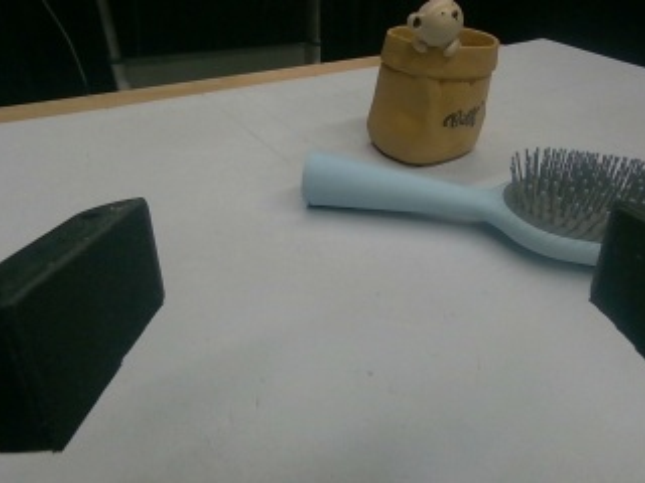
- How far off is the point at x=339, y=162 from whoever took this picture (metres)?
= 0.241
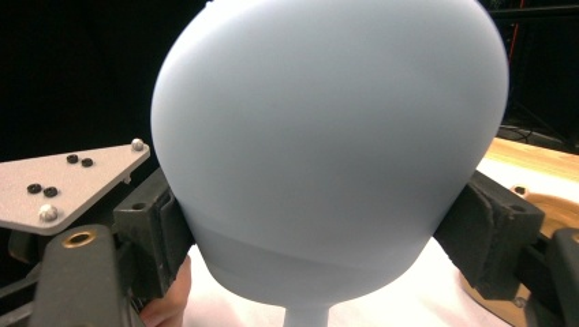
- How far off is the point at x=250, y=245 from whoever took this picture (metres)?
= 0.074
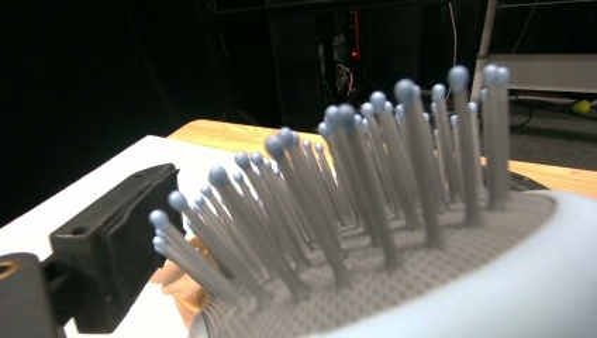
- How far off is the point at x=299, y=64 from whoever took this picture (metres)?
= 1.518
